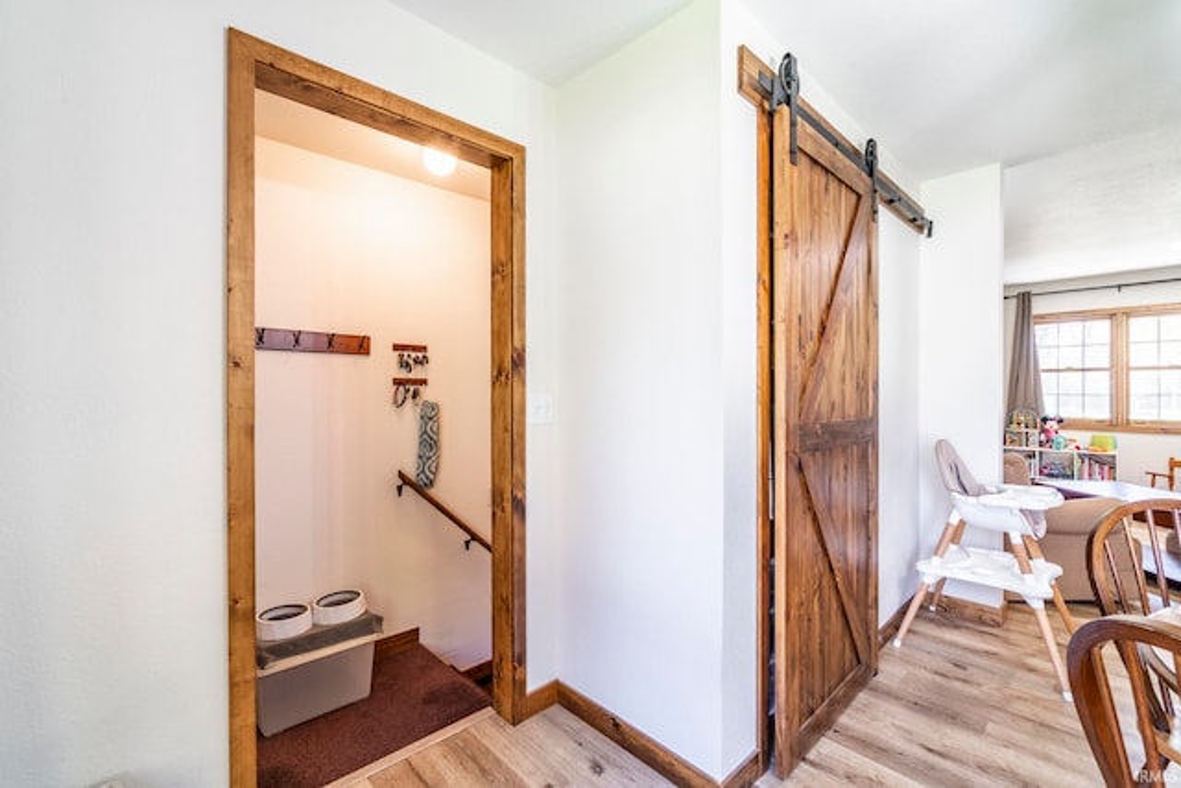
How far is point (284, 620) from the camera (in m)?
2.227
